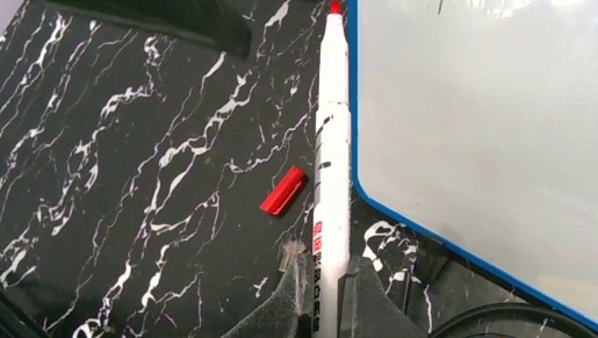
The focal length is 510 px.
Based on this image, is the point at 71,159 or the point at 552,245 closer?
the point at 552,245

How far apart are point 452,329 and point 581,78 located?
171 millimetres

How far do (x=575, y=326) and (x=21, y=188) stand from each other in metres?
0.527

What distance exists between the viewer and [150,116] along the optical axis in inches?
19.60

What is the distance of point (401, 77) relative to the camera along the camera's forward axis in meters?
0.255

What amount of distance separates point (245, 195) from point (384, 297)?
12.39 inches

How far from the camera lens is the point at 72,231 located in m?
0.490

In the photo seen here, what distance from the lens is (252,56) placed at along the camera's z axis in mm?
466

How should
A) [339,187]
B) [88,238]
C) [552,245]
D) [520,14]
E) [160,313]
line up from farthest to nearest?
[88,238]
[160,313]
[552,245]
[520,14]
[339,187]

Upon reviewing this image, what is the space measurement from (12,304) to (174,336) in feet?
0.645

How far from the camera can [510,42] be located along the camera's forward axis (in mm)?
204

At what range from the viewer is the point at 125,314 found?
1.395 ft

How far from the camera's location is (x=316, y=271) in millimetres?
126

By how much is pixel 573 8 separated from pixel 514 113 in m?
0.053

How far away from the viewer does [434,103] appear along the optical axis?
9.78 inches

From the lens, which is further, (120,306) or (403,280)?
(120,306)

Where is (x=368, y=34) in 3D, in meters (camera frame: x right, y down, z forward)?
(0.035, -0.067, 0.254)

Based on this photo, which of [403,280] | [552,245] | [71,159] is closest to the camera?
[552,245]

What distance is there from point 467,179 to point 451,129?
0.030 m

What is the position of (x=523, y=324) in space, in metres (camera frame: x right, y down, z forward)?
(0.134, 0.093, 0.280)

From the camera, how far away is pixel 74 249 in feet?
1.577

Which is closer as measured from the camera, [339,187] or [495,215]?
[339,187]

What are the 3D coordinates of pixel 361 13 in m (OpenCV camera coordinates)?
(0.032, -0.076, 0.251)
